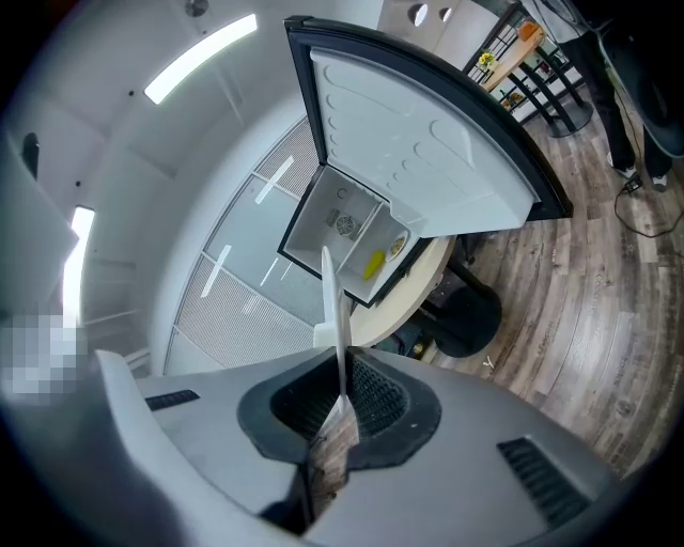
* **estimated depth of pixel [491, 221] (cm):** 20.1
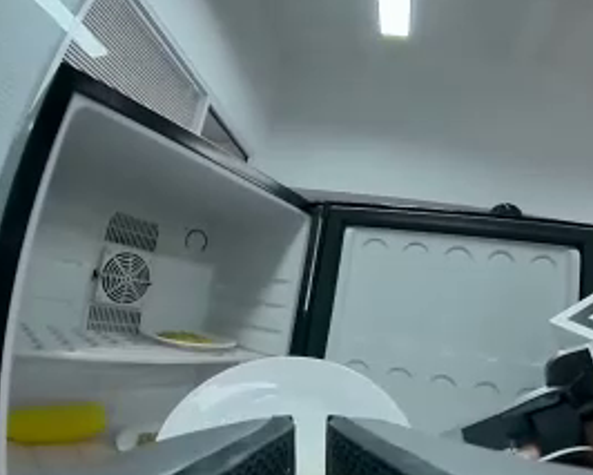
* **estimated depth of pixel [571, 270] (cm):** 37.3
